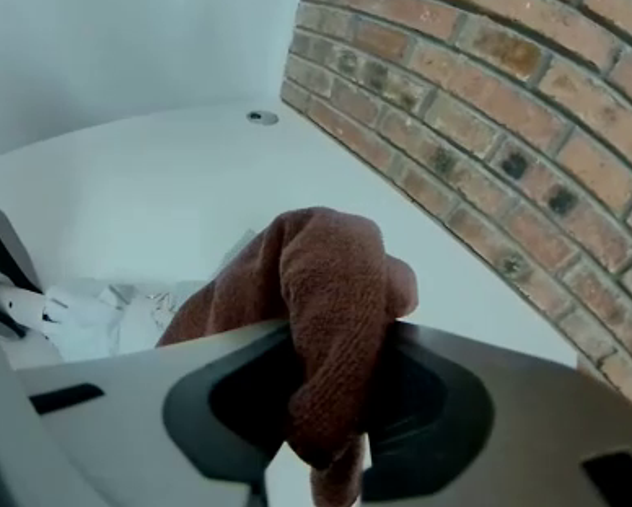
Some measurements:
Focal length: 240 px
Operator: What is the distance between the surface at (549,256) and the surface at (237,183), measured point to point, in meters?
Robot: 0.462 m
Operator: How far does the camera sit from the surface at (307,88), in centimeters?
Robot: 45.9 cm
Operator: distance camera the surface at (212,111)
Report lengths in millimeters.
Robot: 436 mm
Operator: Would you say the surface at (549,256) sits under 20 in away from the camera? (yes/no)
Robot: yes
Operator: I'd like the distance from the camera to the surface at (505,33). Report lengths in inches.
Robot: 7.0 in
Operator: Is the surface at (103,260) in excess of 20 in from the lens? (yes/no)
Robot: no
